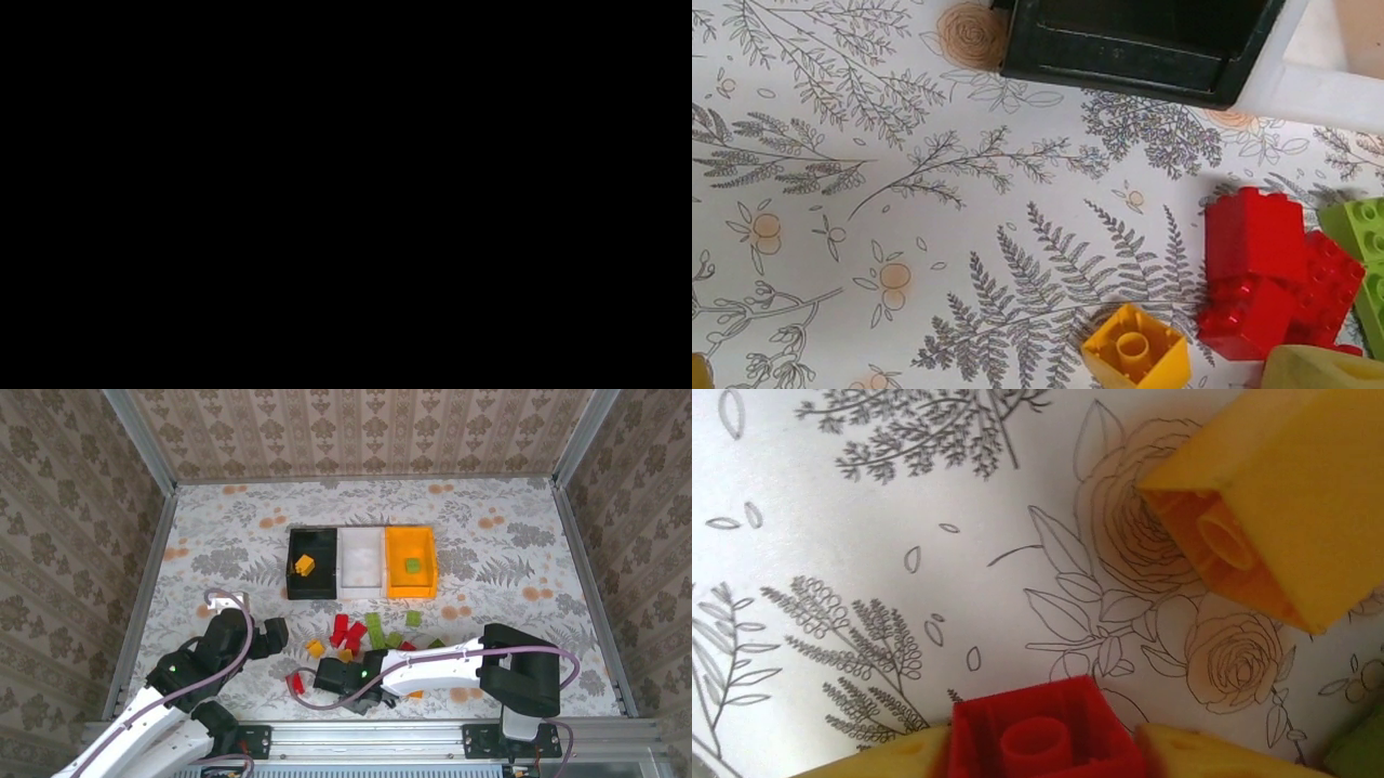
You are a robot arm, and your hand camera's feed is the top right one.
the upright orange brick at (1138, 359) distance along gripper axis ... 10 cm
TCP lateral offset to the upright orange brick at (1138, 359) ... 6 cm right
